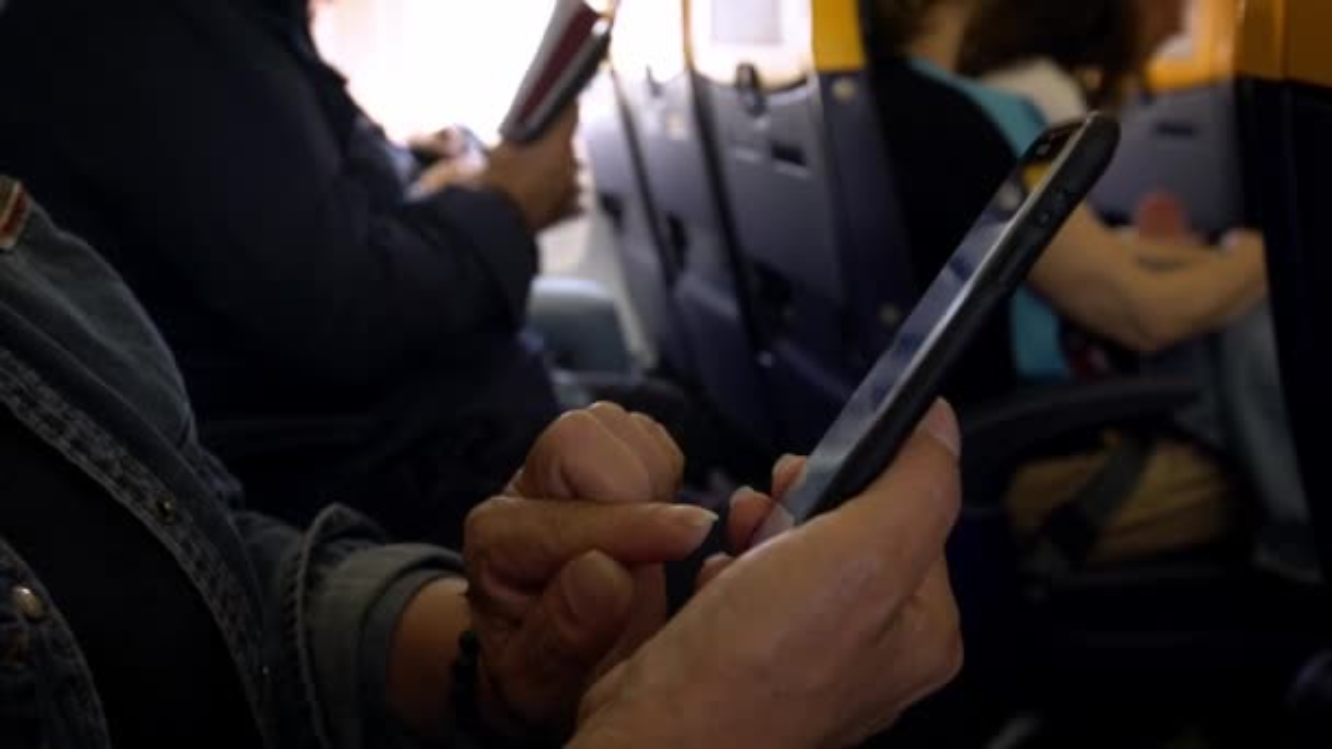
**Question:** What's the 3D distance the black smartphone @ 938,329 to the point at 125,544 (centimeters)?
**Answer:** 22.8

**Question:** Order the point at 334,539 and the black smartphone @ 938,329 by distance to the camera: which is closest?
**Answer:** black smartphone @ 938,329

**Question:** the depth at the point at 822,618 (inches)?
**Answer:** 16.9

